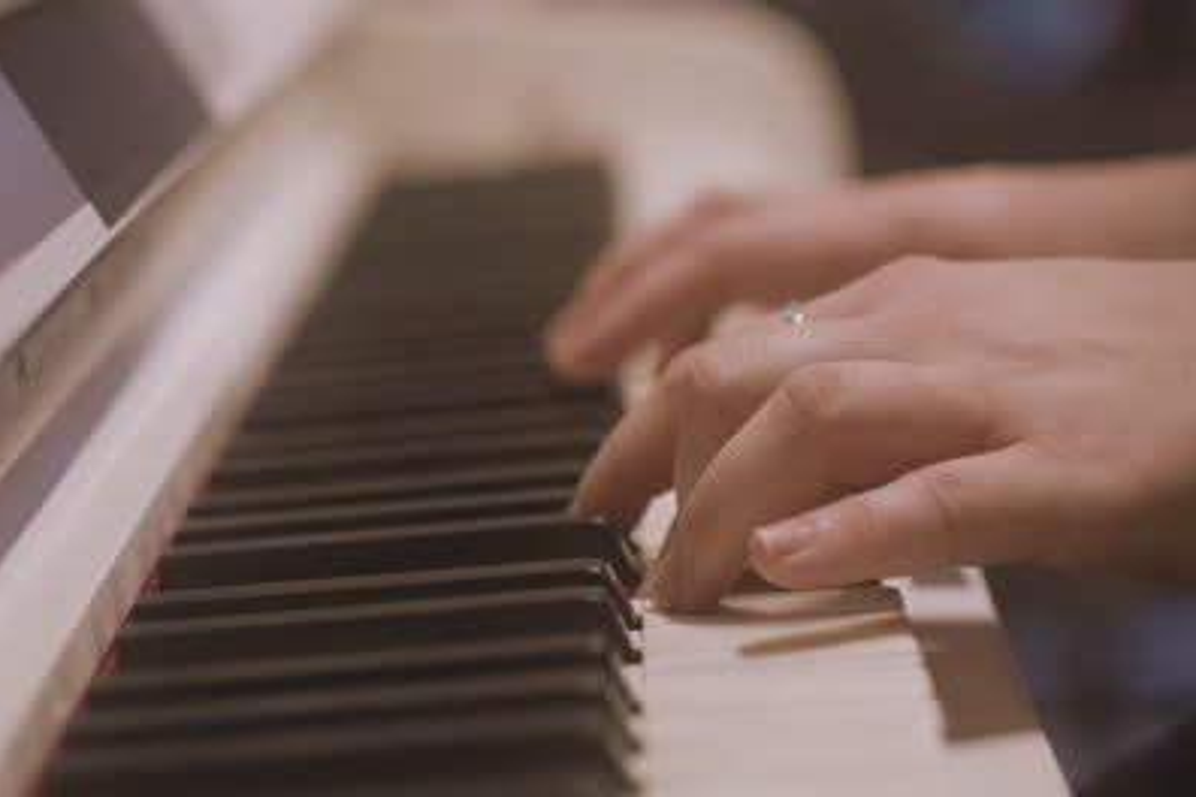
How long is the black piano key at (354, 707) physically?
3.5 inches
